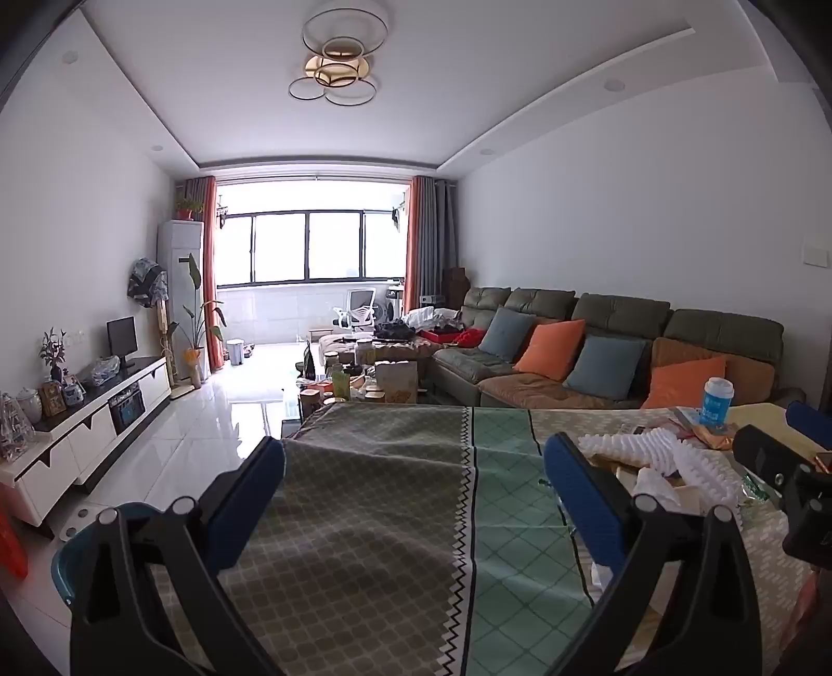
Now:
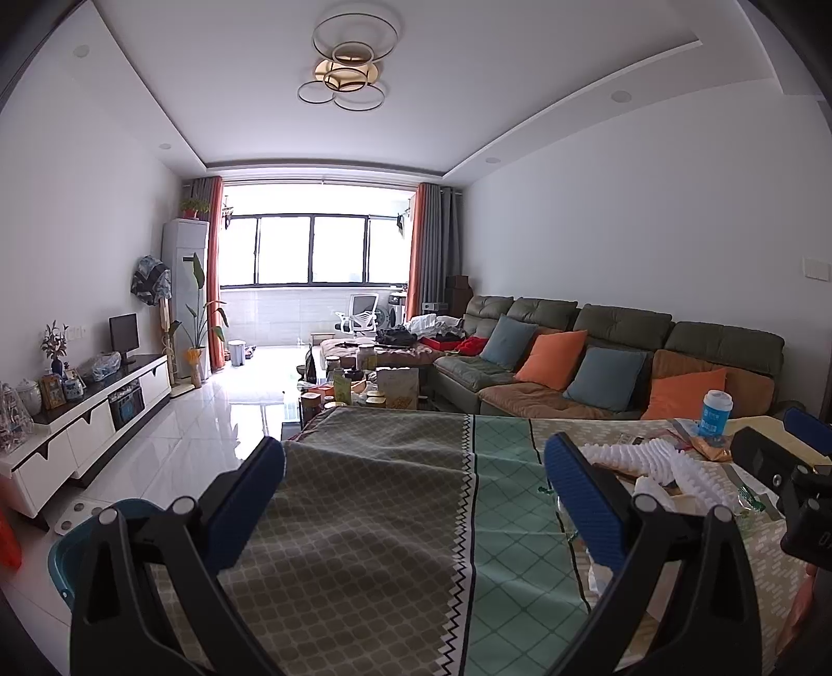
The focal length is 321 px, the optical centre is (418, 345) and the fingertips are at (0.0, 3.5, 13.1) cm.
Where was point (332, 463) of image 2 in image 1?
[329, 459]
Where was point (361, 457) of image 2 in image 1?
[359, 453]
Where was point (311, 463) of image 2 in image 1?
[308, 460]
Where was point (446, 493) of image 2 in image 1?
[446, 487]
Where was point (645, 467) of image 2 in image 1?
[647, 457]
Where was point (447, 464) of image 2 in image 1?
[446, 458]
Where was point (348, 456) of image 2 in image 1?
[346, 452]
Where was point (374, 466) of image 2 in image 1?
[372, 462]
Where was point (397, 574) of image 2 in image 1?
[396, 572]
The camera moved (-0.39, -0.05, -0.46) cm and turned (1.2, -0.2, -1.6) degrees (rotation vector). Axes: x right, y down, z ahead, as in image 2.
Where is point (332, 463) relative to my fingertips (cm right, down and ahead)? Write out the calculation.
Same point in image 1: (329, 459)
Lens distortion: small
Without the rotation = (329, 459) rotated by (-1.2, 0.2, 1.6) degrees = (326, 464)
Parallax in x = 326 - 332 = -6 px, too small to triangulate
Depth by eye ~ 29.8 cm
Right of the camera ~ -8.6 cm
Down from the camera ~ 11.7 cm
Offset = (right, down, depth) - fingertips = (-8.6, 11.7, 29.8) - (0.0, 3.5, 13.1) = (-8.6, 8.2, 16.7) cm
Would closing now pinch that exact spot? no
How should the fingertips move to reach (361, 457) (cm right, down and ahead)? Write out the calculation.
Same point in image 1: (359, 453)
Lens distortion: small
Without the rotation = (359, 453) rotated by (-1.2, 0.2, 1.6) degrees = (357, 459)
Parallax in x = 357 - 361 = -4 px, too small to triangulate
Depth by eye ~ 30.9 cm
Right of the camera ~ -5.8 cm
Down from the camera ~ 11.4 cm
Offset = (right, down, depth) - fingertips = (-5.8, 11.4, 30.9) - (0.0, 3.5, 13.1) = (-5.8, 7.9, 17.8) cm
Would closing now pinch that exact spot? no
